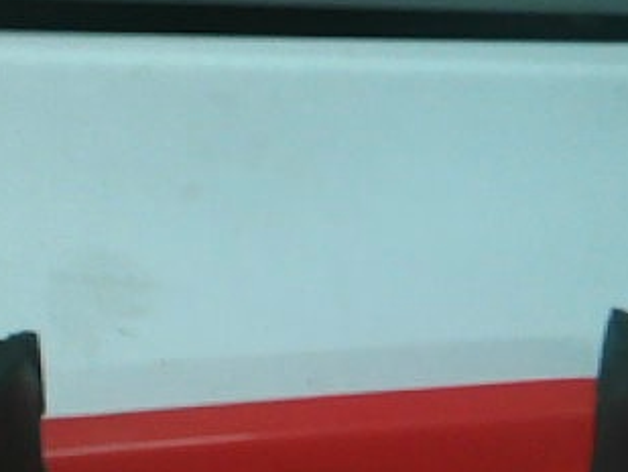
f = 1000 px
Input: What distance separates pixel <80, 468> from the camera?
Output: I'd say 30.9 cm.
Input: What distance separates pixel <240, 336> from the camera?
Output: I'd say 37.1 cm.
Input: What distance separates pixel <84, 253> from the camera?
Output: I'd say 38.0 cm.
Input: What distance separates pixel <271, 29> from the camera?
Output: I'd say 46.2 cm.
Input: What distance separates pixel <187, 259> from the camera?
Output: I'd say 38.6 cm.
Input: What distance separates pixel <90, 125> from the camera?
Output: I'd say 41.3 cm.
